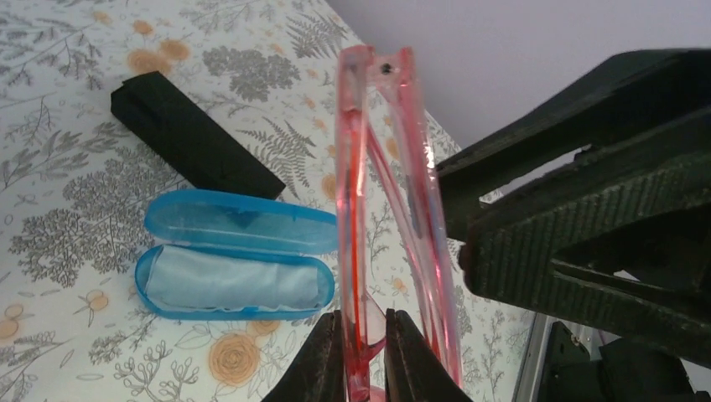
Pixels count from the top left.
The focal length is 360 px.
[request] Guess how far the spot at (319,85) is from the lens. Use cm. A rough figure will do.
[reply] 51 centimeters
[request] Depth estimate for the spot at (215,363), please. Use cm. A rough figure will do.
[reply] 27 centimeters
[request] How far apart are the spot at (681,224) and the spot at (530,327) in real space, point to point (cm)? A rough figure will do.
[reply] 46 centimeters
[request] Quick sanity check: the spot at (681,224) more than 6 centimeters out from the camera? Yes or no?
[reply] yes
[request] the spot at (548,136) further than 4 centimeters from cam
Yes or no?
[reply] yes
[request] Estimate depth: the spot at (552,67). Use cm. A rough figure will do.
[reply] 55 centimeters
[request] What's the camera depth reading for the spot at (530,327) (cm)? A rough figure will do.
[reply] 50 centimeters
